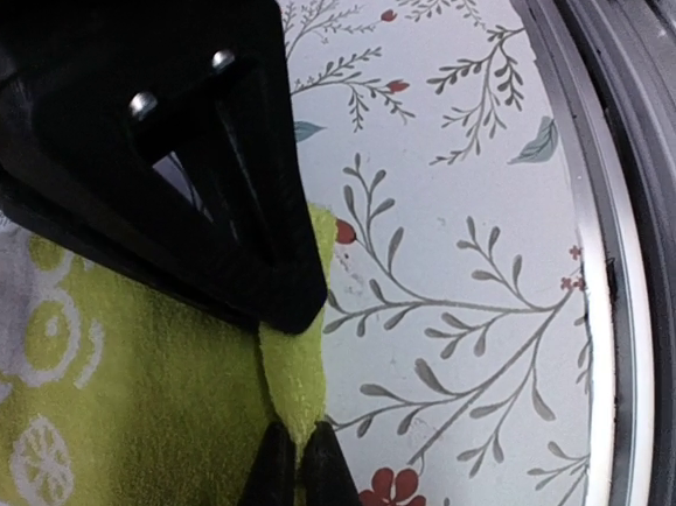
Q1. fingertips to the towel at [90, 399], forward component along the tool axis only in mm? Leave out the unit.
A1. 13

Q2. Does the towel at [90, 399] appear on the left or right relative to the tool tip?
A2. left

